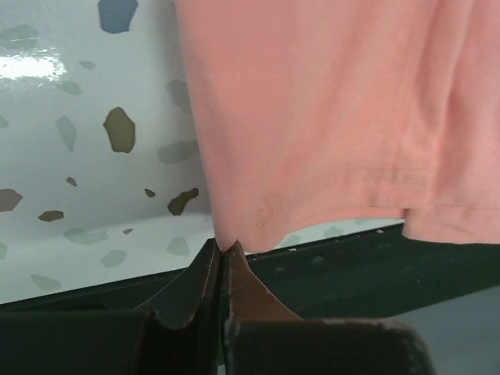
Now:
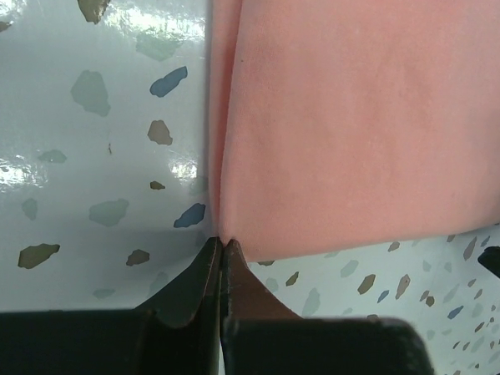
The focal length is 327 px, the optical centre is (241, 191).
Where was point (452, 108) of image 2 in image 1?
out of view
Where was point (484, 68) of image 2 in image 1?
out of view
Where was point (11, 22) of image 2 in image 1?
out of view
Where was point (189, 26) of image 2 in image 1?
out of view
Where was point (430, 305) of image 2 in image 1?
out of view
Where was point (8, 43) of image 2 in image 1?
out of view
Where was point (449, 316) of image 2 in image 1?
out of view
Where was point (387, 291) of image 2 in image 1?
out of view
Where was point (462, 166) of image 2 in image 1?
out of view
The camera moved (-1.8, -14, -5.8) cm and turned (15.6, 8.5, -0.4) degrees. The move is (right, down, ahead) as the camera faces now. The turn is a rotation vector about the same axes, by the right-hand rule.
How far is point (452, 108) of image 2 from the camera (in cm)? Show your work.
Match in image 1: out of view, so can't triangulate
Estimated depth ~ 18.0 cm
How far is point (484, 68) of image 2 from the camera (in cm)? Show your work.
Match in image 1: out of view, so can't triangulate
Estimated depth ~ 18.1 cm
